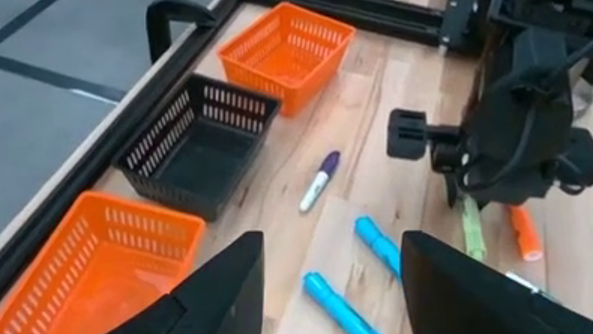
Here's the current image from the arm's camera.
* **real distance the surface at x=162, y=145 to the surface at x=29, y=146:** 1.415 m.
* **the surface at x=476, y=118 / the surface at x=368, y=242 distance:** 0.170 m.
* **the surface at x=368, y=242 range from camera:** 0.459 m.
